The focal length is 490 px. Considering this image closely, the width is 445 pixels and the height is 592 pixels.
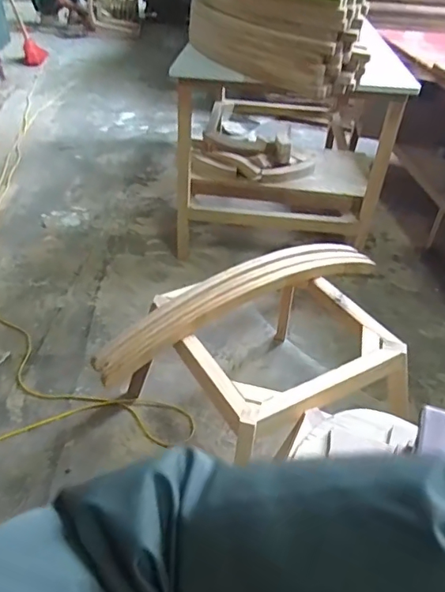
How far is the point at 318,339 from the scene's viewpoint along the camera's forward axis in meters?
1.710

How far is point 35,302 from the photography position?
5.891 ft

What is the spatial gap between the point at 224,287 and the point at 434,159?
1.705m

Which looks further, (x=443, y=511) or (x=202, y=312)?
(x=202, y=312)

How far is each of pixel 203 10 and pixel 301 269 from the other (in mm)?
1134

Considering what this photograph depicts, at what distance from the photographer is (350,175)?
2.152 meters

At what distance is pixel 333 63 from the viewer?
4.360 ft

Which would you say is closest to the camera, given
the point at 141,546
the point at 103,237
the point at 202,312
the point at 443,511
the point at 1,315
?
the point at 443,511

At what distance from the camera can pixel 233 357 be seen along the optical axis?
5.398 ft

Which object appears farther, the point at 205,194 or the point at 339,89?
the point at 205,194

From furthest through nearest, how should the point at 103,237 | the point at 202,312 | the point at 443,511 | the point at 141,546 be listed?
the point at 103,237
the point at 202,312
the point at 141,546
the point at 443,511

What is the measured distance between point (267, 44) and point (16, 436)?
4.453ft

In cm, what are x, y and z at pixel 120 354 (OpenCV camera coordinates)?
(-22.5, 13.0, 107.0)

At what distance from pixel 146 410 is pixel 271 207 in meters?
1.117

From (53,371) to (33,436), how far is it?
0.244 m

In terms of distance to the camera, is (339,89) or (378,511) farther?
(339,89)

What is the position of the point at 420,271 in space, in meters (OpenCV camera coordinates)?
(0.851, -0.103, 2.085)

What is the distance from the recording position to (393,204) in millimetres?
2298

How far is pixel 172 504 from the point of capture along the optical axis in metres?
0.245

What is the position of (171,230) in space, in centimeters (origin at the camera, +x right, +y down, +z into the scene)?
(-24.4, -30.8, 230.7)

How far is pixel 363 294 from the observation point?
6.560 ft

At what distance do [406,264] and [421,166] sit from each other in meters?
0.633

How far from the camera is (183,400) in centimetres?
144.1
